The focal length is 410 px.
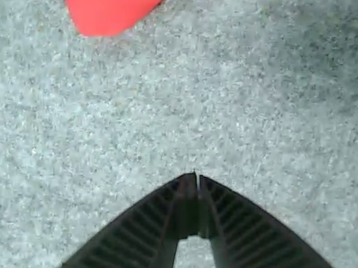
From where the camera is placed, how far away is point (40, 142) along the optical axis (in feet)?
0.750

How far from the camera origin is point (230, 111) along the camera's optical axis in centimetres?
19.9

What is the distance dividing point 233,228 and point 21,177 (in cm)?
16.6

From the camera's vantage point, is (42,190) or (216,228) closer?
(216,228)

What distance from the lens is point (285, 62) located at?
0.612 ft

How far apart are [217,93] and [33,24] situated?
9.9 cm

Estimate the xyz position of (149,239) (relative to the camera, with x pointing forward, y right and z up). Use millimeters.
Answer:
(103, -7, -26)

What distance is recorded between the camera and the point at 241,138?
0.201m

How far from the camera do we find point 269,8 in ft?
0.597

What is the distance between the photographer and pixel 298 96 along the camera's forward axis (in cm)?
18.9

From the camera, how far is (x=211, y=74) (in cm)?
19.6

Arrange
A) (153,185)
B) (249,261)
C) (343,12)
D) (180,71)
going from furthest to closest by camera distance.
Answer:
(153,185) → (180,71) → (343,12) → (249,261)

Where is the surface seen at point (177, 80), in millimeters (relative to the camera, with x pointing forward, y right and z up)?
(201, -1, 26)

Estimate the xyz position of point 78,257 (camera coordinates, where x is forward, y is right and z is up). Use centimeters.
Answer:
(9.6, -2.2, -2.8)

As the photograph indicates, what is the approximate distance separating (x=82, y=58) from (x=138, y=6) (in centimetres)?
4.3

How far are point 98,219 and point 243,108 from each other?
0.338 feet

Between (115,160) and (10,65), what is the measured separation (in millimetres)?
73

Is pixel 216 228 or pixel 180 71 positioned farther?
pixel 180 71

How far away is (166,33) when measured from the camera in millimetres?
196

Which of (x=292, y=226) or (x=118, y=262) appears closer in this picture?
(x=118, y=262)

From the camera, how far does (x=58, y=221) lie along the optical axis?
239 millimetres

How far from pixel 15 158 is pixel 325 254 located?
0.174 metres

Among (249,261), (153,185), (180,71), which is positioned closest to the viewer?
(249,261)
